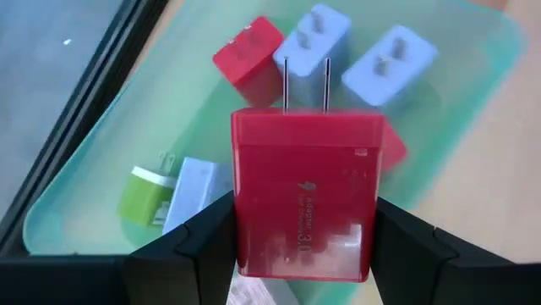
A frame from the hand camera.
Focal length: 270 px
Q: Swinging the camera left or right: which one points it more away from the green tray at (x=166, y=115)?
A: Right
Q: For the longest reach from an image edge to the green tray at (x=166, y=115), should the arm enter from the right or left edge?
A: Right
